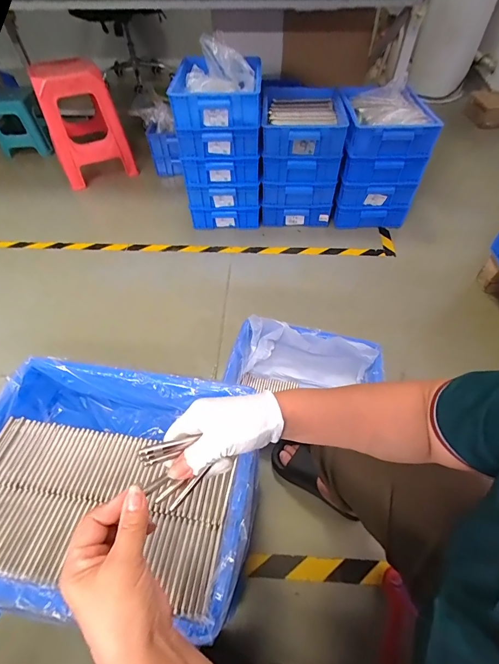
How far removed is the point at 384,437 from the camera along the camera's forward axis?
0.383 metres

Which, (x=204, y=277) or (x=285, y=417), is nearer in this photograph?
(x=285, y=417)

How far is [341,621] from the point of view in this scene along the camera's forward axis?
687mm

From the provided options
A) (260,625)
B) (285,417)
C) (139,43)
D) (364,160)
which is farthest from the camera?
(139,43)

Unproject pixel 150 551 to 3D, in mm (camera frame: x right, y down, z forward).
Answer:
(-123, 272, 422)

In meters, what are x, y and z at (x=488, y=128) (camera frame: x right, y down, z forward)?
(1.369, -1.165, 1.843)

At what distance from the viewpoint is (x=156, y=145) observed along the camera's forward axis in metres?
1.521

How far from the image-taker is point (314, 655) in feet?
2.177

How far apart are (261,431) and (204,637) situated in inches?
9.26

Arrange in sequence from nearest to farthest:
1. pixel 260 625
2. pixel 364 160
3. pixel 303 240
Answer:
pixel 260 625 < pixel 364 160 < pixel 303 240

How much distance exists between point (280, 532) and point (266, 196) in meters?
1.115

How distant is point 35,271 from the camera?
49.78 inches

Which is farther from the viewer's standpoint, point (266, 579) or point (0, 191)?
point (0, 191)

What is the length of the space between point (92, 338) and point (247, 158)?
84.4cm

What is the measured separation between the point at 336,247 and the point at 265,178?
1.286 feet

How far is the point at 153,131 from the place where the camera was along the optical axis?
4.944ft

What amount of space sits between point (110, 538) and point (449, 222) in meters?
1.460

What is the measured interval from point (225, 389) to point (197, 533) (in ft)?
0.639

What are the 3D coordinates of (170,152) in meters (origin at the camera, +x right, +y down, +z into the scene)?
(-0.369, -0.840, 1.527)

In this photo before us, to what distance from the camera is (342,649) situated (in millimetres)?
667

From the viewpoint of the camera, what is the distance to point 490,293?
119.9cm

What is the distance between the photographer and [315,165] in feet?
3.828

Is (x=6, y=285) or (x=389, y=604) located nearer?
(x=389, y=604)
